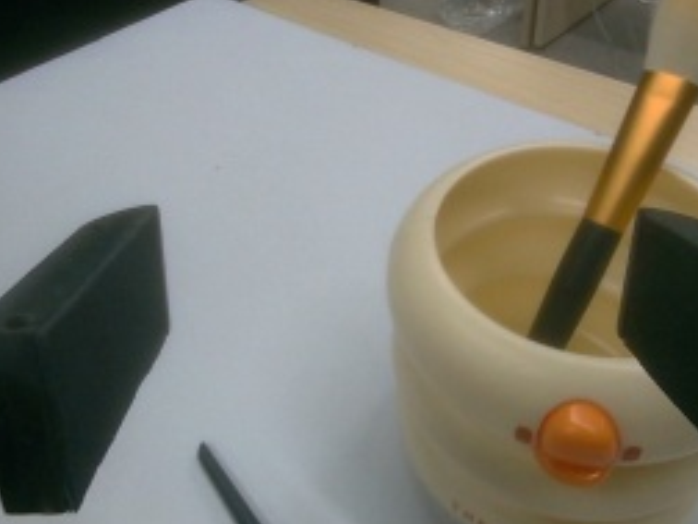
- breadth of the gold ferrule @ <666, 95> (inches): 0.5
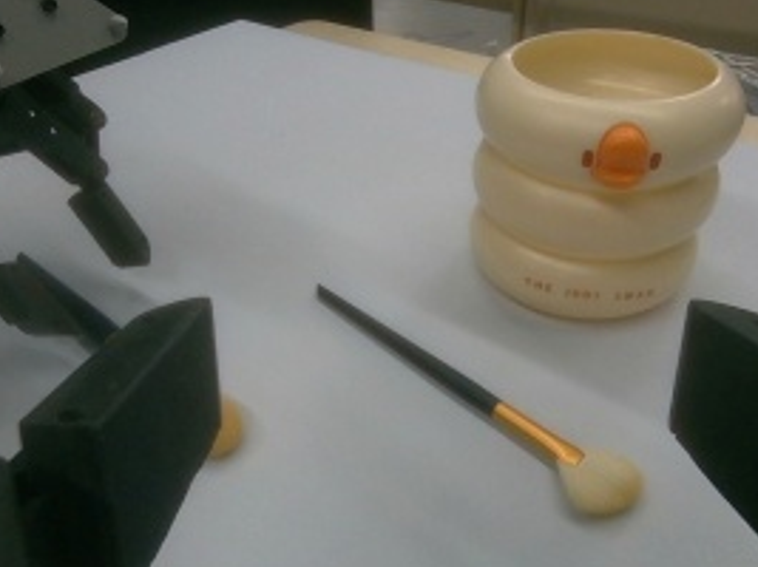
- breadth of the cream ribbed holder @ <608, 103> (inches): 3.7
